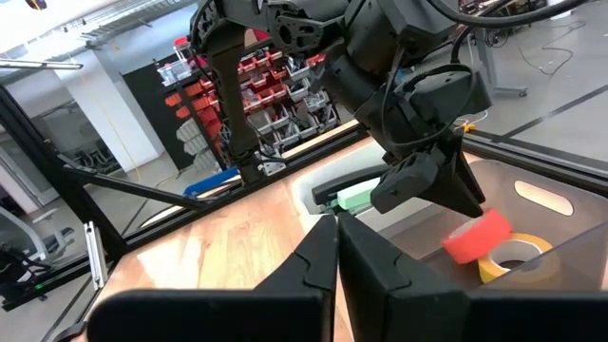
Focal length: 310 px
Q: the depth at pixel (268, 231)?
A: 55.4 centimeters
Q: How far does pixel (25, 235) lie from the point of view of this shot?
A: 286.9 centimeters
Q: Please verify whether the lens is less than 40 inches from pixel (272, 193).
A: yes
